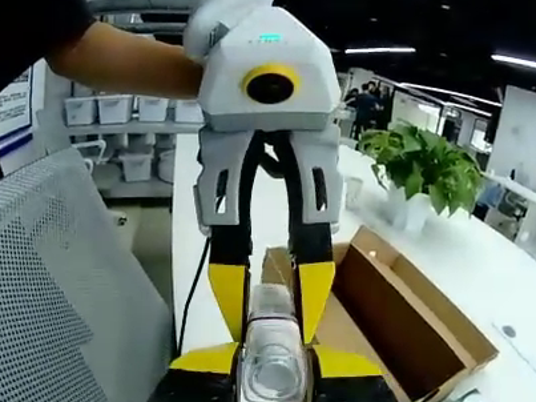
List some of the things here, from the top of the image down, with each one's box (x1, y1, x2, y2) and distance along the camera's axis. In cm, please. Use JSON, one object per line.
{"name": "white storage bin", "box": [96, 95, 133, 124], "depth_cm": 184.6}
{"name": "white storage bin", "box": [65, 97, 97, 126], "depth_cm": 173.6}
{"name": "white storage bin", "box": [138, 97, 169, 122], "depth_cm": 203.4}
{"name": "white storage bin", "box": [176, 100, 203, 124], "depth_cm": 211.5}
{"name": "green potted plant", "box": [358, 125, 481, 234], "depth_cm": 64.1}
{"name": "white storage bin", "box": [157, 150, 176, 184], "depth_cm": 245.4}
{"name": "white storage bin", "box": [118, 153, 153, 182], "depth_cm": 225.7}

